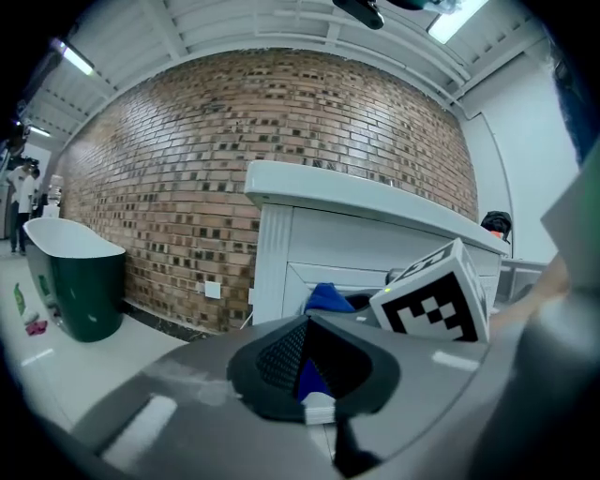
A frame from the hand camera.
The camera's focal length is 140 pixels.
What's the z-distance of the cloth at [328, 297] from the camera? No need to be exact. ~19 cm.
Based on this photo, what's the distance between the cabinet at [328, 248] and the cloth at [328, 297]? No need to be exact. ~8 cm.
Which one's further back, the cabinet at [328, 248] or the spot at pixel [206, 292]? The spot at pixel [206, 292].
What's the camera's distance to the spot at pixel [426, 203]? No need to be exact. ~20 cm.
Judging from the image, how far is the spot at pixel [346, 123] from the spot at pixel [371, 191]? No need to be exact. ~85 cm.
